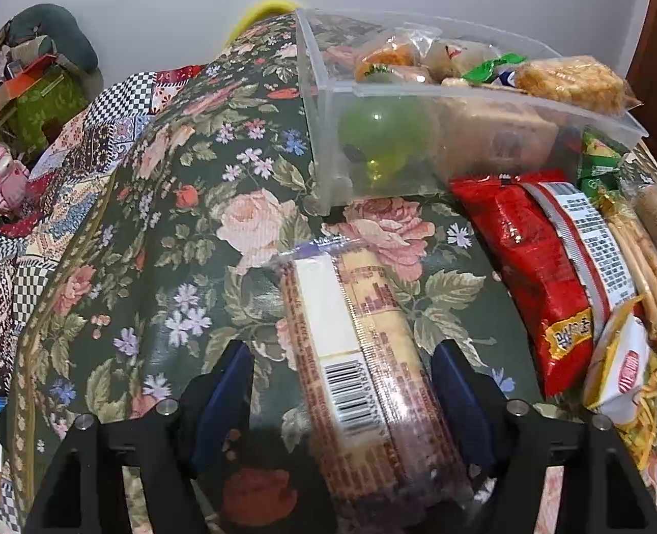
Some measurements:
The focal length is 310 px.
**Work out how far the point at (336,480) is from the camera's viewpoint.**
Approx. 91 mm

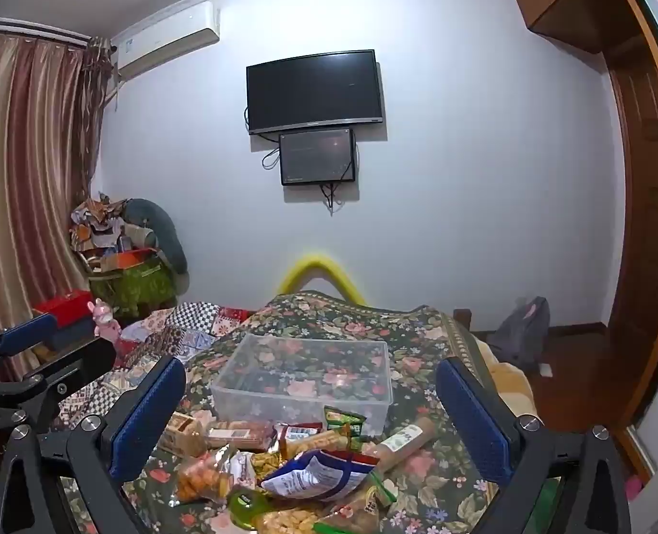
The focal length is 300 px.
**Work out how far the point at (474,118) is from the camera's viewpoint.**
Approx. 1341 mm

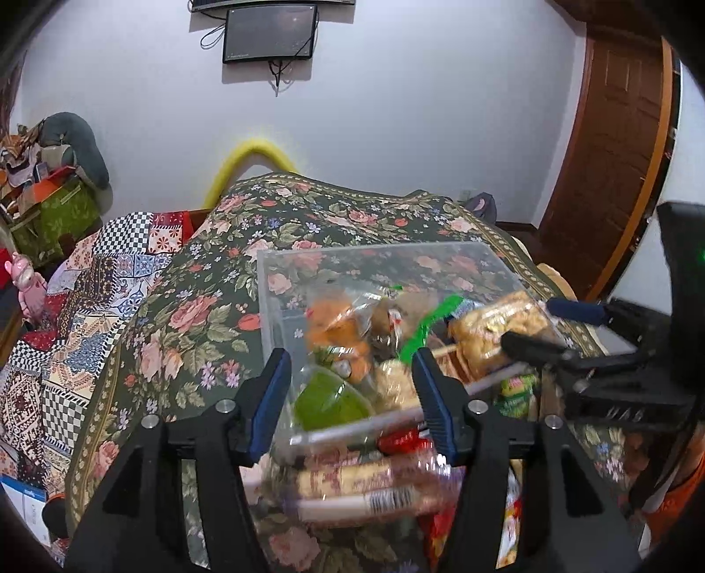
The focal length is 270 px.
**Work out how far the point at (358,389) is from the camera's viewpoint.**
Approx. 174 mm

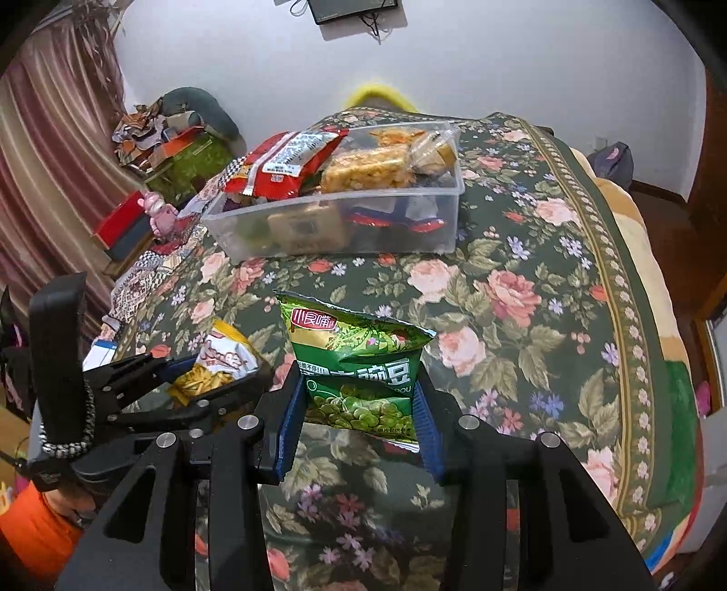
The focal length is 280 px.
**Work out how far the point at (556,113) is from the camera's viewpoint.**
Approx. 901 mm

